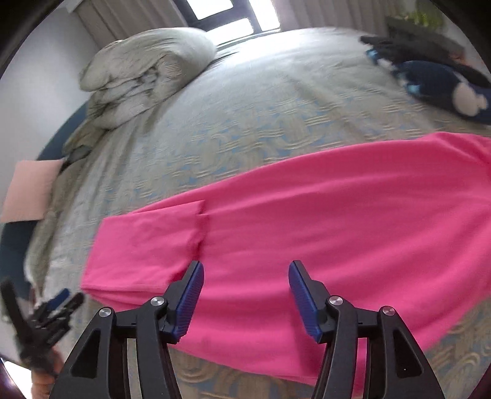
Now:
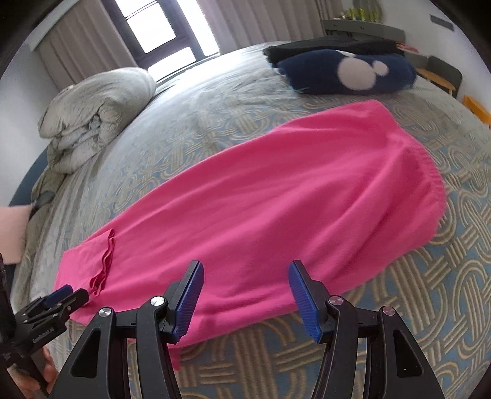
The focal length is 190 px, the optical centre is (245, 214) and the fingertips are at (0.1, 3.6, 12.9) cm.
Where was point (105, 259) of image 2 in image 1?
[193, 243]
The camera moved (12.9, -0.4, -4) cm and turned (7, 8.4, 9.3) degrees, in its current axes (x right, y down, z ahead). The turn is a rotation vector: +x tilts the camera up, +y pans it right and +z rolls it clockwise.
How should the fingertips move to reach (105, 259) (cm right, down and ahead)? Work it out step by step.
Match in image 1: (193, 243)
Lens distortion: too large to triangulate
Depth ≈ 21.0 cm
Right of the camera ≈ -19.8 cm
Down from the camera ≈ 6.4 cm
Offset = (right, down, depth) − fingertips = (-19.8, 6.4, 21.0) − (0.1, 3.6, 12.9) = (-19.9, 2.8, 8.1) cm
If I closed now, would that point be between the fingertips? no
